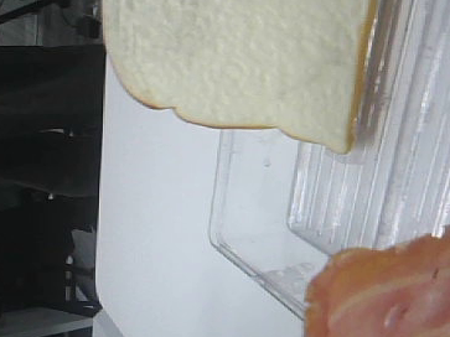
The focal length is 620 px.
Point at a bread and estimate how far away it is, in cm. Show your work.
Pixel: (239, 46)
Opposite edges: (110, 58), (365, 58)
Size in the image = 365 − 110 = 255 px
Physical size ≈ 12.4 cm
Distance from the camera = focal length × physical size ÷ size in the image = 620 × 12.4 ÷ 255 = 30.1 cm
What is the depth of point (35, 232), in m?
2.02
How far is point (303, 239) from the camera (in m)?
0.36
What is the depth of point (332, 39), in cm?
28.7
